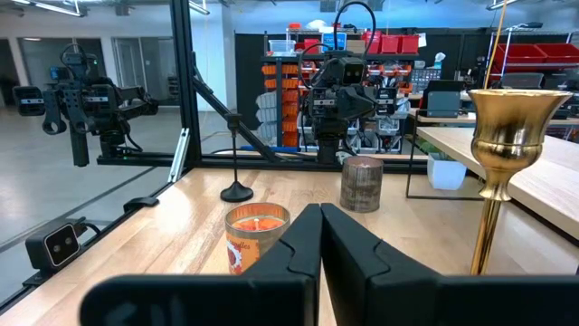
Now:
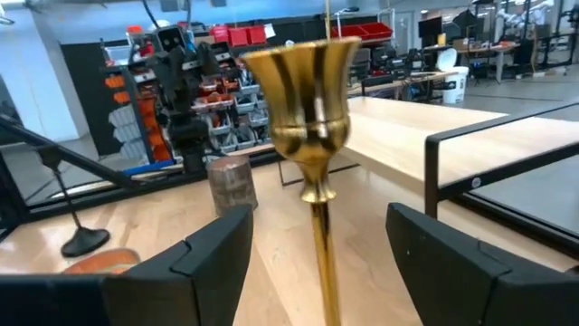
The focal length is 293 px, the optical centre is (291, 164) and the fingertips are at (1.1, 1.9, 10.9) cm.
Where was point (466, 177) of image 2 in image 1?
out of view
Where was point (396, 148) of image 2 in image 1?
[559, 190]
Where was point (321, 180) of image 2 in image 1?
[503, 184]
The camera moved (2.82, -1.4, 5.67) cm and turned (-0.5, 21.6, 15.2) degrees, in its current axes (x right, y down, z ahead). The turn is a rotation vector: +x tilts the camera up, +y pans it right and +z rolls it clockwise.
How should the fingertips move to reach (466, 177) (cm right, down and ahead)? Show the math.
Same point in image 1: out of view, so can't triangulate
Depth by eye ~ 20.1 cm
Right of the camera = (x - centre x) * depth / focal length = (466 - 291) * 20.1 / 293 = 12.0 cm
Down from the camera = (y - centre y) * depth / focal length = (177 - 164) * 20.1 / 293 = 0.9 cm
From the fingertips = (right, down, depth) - fingertips = (12.0, 0.9, 20.1) - (1.1, 1.9, 10.9) = (10.9, -1.0, 9.2) cm
Would closing now pinch that exact spot? no
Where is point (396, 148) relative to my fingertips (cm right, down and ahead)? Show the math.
Same point in image 1: (559, 190)
Lens distortion: small
With the camera's turn undone = (559, 190) rotated by (0.5, -21.6, -15.2) degrees = (401, 139)
Disparity in y = 139 - 148 = -9 px, too small to triangulate
Depth by eye ~ 27.2 cm
Right of the camera = (x - centre x) * depth / focal length = (396 - 291) * 27.2 / 293 = 9.7 cm
Down from the camera = (y - centre y) * depth / focal length = (148 - 164) * 27.2 / 293 = -1.5 cm
From the fingertips = (right, down, depth) - fingertips = (9.7, -1.5, 27.2) - (1.1, 1.9, 10.9) = (8.6, -3.4, 16.3) cm
Would closing now pinch that exact spot? no
